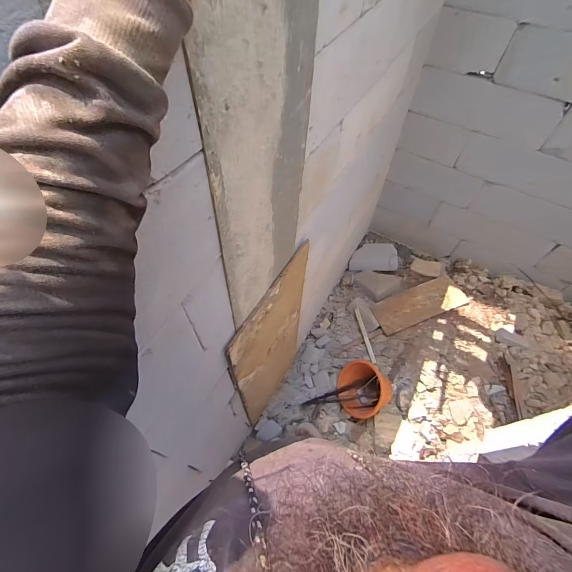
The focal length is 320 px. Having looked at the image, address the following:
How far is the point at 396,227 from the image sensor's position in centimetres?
223.1

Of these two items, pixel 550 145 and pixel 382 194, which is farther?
pixel 382 194

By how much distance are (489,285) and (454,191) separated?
610 millimetres

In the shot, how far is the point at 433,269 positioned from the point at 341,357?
2.793 ft

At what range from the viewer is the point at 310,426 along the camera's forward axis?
1.455 m

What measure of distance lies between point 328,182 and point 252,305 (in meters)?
0.426

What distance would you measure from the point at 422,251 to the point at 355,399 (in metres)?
1.178

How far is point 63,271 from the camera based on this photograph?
0.187 m

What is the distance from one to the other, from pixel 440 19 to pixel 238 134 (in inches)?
56.39

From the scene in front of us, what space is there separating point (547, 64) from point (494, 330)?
3.917ft

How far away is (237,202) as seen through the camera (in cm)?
50.0

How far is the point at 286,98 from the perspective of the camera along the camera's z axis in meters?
0.494

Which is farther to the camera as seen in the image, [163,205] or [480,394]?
[480,394]

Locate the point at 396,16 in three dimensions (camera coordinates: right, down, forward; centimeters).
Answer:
(27.9, -68.2, 82.0)

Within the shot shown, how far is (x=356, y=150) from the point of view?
1034mm

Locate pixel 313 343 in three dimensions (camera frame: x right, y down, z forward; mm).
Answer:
(155, 327, 1836)

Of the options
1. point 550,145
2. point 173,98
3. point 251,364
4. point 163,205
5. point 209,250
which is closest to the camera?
point 173,98

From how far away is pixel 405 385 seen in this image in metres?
1.659

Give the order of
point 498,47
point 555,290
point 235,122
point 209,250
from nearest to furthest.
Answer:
1. point 235,122
2. point 209,250
3. point 498,47
4. point 555,290

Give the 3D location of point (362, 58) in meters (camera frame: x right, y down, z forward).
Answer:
(0.173, -0.517, 0.736)

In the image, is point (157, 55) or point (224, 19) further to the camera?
point (224, 19)

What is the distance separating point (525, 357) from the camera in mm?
1654

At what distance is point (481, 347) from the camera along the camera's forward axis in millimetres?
1676
